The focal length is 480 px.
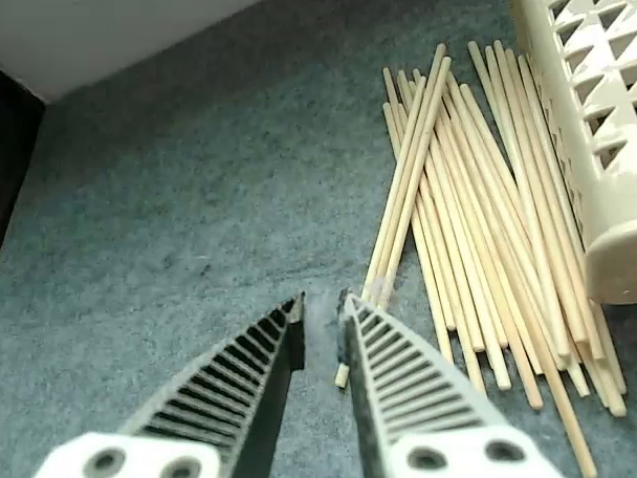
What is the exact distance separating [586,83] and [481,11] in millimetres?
178

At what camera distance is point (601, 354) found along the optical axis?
210 millimetres

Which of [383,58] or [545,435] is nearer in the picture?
[545,435]

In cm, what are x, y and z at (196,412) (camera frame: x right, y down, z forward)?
(-2.3, 3.2, 9.0)

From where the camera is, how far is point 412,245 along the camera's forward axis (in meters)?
0.277

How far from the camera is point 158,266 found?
348mm

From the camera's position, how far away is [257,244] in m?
0.322

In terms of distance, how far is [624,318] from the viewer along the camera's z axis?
0.739ft

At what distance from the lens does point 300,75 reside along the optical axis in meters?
0.382

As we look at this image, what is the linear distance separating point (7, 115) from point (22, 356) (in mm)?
283

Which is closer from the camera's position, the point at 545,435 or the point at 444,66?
the point at 545,435

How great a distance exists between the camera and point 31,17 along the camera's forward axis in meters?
0.478

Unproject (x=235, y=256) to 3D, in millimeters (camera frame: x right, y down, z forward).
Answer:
(-57, 12, 325)

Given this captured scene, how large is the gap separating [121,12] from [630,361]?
0.514 metres

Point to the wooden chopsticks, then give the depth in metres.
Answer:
(465, 224), 0.262 metres

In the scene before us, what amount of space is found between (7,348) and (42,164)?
0.612 feet

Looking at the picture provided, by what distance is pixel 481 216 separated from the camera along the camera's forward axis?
259 mm

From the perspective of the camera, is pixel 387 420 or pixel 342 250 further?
pixel 342 250

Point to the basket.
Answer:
[600,142]
